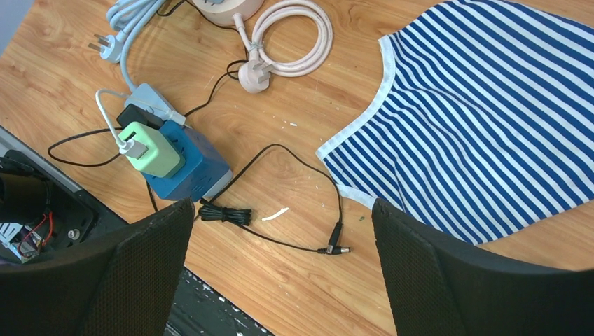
- The striped cloth seen at <466, 146> and the green charger seen at <162, 161>: which one is farther from the gripper's fingertips?
= striped cloth
- Is the gripper to the left or right of the blue charger seen at <203, 176> in the image?
= right
- Would a 20 cm advance along the gripper axis move the fingertips beyond the level of the blue charger seen at <203, 176>?
= Yes.
